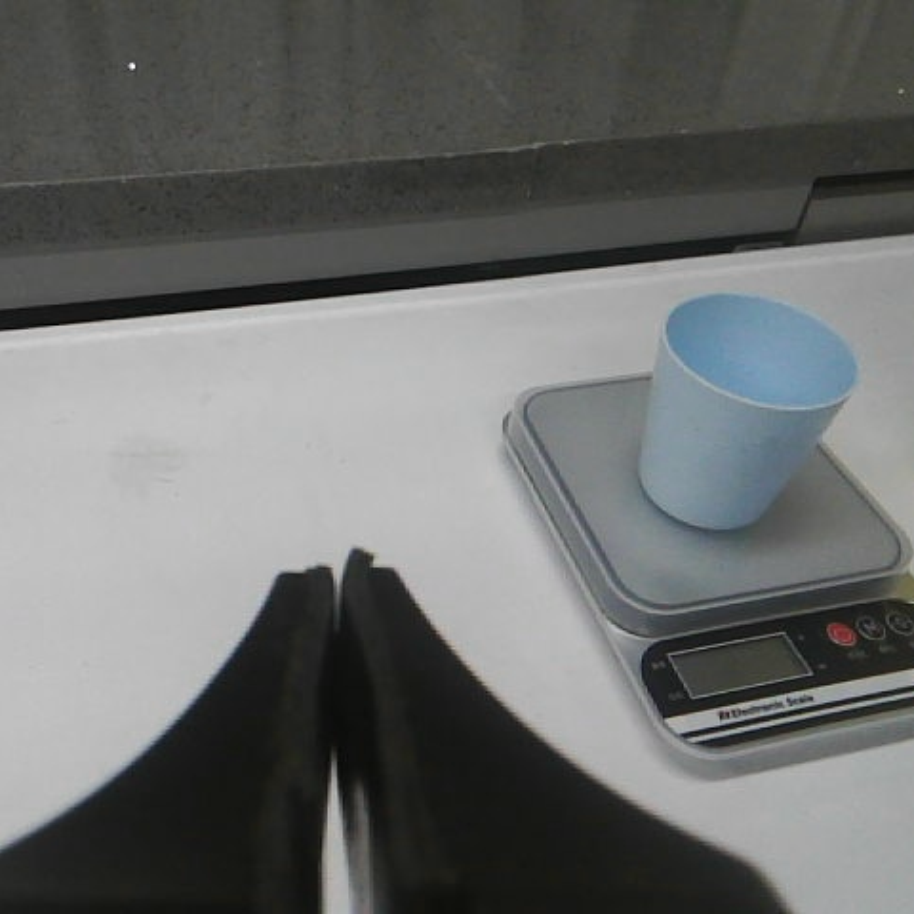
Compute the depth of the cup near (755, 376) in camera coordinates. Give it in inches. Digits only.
16.0

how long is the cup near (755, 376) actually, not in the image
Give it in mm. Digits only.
99

